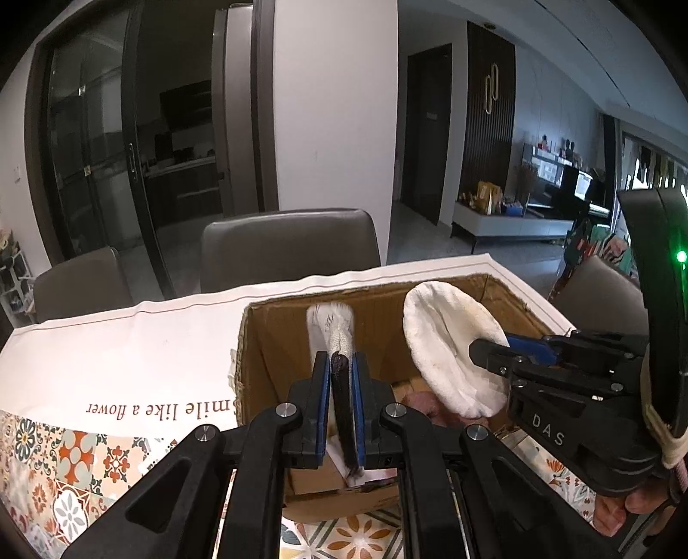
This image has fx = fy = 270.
Q: What's the distance from my viewpoint to the spot at pixel <432, 73>? In inches, please. Digits only.
A: 79.3
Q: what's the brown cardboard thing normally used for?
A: storing or shipping stuff
Q: Depth of the spot at pixel <383, 111> from the viewer? In inches, please. Digits only.
A: 41.0
Q: Is the distance from the camera to the spot at pixel <227, 393> greater than the distance to the low sideboard @ <508, 224>? (Y/N)
A: N
Q: whether the dark slatted wall panel @ <490, 125> is farther from the viewer than the white pillar @ <336, 108>
(Y/N)
A: Y
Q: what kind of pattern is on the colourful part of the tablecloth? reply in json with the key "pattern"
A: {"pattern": "floral patchwork tiles"}
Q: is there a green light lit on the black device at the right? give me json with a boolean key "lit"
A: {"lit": true}
